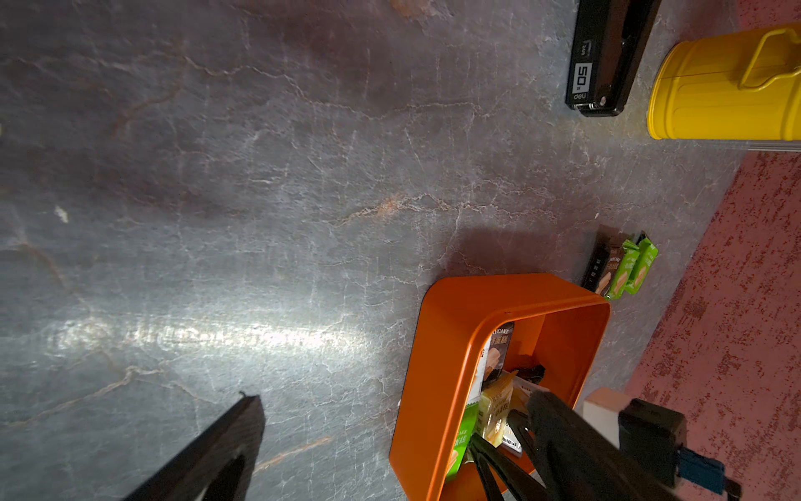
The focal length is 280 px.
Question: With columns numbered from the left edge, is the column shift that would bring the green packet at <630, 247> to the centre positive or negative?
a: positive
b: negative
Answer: b

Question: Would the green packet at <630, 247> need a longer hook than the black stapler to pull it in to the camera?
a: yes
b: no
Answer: a

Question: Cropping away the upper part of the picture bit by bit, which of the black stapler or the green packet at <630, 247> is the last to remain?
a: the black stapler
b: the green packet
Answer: b

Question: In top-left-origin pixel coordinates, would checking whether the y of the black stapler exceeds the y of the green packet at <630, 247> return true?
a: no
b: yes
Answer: a

